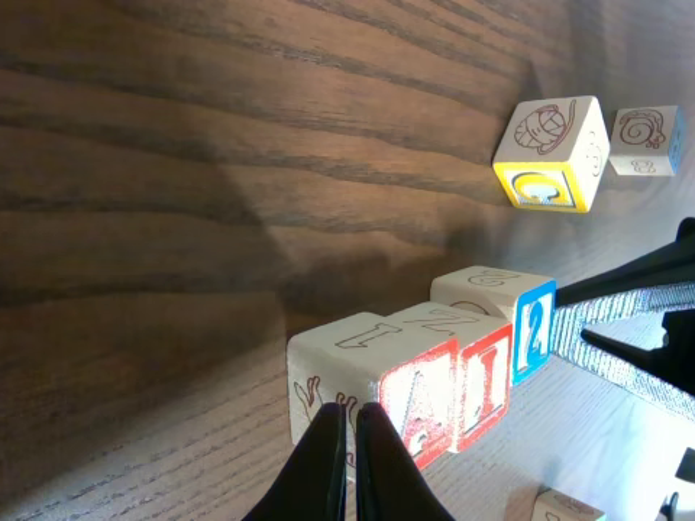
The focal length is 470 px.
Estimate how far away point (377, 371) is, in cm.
9.6
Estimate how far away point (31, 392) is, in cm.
7.7
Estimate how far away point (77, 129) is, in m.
0.077
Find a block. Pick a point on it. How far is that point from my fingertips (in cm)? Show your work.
Where the fingertips would meet: pixel (344, 427), depth ~ 9.5 cm
Block: pixel (552, 152), depth ~ 16.0 cm
Ahead = object depth - fingertip depth = 16.0 - 9.5 = 6.5 cm
Right of the fingertips ~ 7.0 cm
Down from the fingertips ~ -7.1 cm
Total distance = sqrt(ahead**2 + right**2 + down**2) = sqrt(6.5**2 + 7.0**2 + (-7.1)**2) = 11.9 cm
